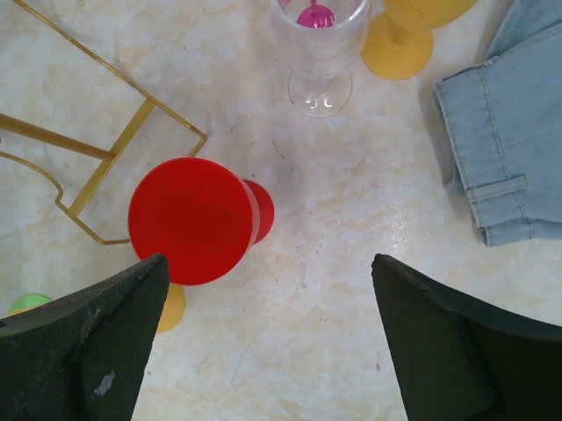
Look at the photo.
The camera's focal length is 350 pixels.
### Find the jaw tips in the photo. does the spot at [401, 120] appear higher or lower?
higher

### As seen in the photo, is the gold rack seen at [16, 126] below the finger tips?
no

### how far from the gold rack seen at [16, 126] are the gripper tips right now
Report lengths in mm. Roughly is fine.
212

